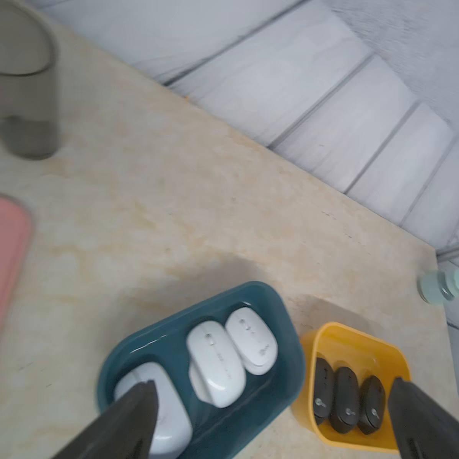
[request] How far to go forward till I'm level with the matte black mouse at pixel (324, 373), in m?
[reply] around 0.229 m
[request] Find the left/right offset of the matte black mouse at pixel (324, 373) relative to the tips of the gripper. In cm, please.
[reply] 10.3 cm to the right
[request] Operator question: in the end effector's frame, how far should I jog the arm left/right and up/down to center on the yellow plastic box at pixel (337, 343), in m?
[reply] 0.141 m to the right; 0.298 m down
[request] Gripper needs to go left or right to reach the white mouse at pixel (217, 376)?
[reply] left
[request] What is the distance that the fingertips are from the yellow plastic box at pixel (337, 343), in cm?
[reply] around 44.0 cm
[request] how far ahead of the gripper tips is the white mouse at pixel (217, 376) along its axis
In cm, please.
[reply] around 16.1 cm
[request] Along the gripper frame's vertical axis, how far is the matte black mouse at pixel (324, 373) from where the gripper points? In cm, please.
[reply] 29.6 cm down
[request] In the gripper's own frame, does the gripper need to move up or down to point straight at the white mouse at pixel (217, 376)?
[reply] down
